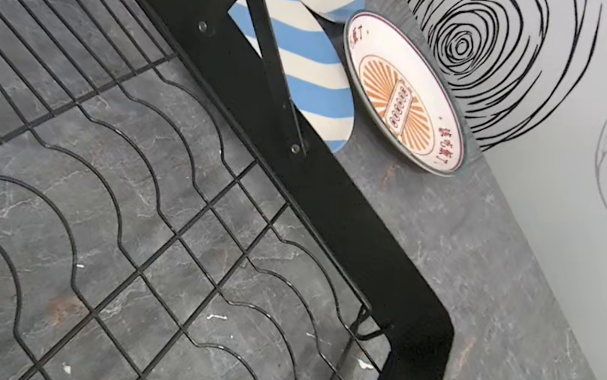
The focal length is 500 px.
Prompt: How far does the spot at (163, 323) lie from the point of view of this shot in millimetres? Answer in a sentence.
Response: The camera sees the spot at (163, 323) at a depth of 262 millimetres.

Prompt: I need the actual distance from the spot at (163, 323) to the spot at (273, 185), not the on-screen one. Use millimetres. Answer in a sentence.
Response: Measured in 3D, the distance from the spot at (163, 323) to the spot at (273, 185) is 128 millimetres.

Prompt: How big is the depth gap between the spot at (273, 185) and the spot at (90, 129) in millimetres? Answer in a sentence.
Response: Relative to the camera, the spot at (273, 185) is deeper than the spot at (90, 129) by 71 millimetres.

